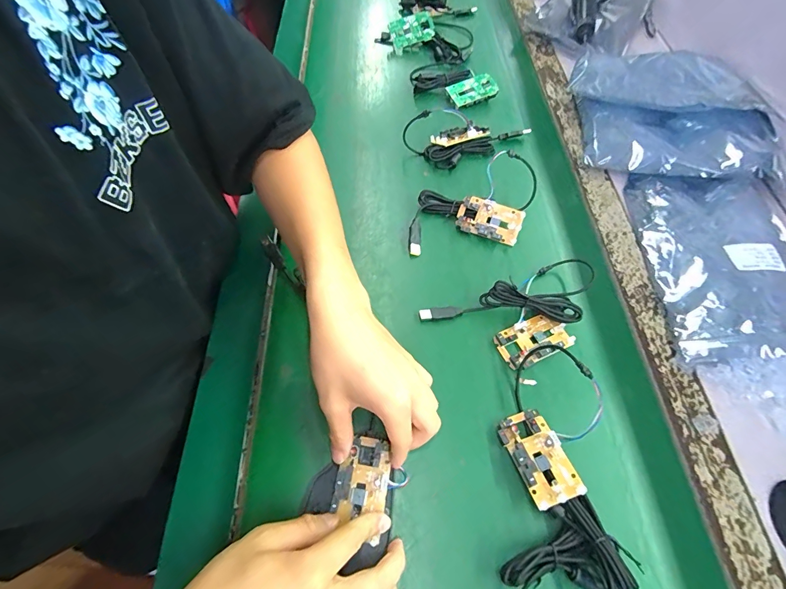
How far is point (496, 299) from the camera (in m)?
0.39
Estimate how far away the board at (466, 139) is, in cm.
55.0
